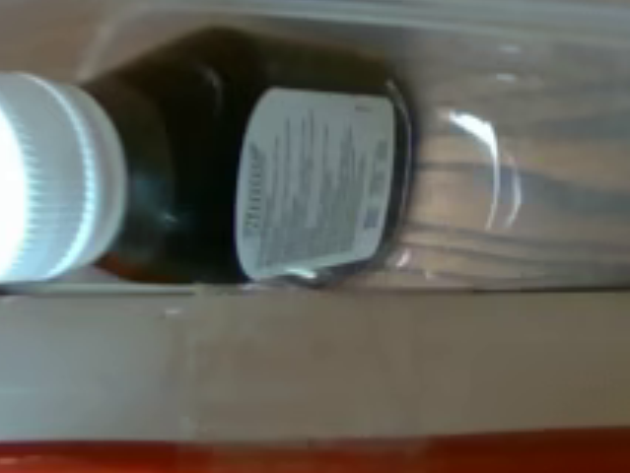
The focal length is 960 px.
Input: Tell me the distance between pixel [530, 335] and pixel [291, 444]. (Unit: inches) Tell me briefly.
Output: The distance from pixel [530, 335] to pixel [291, 444] is 0.9 inches.
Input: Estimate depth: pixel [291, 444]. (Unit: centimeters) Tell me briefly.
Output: The camera is separated from pixel [291, 444] by 5.5 centimeters.
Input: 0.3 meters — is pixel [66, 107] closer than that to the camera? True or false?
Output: true
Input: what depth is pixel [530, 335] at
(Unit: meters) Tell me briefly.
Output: The depth of pixel [530, 335] is 0.068 meters.
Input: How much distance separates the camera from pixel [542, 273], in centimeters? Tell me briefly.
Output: Along the camera's viewing axis, pixel [542, 273] is 21.4 centimeters out.
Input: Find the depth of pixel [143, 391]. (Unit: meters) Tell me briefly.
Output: Measured from the camera, pixel [143, 391] is 0.064 meters away.
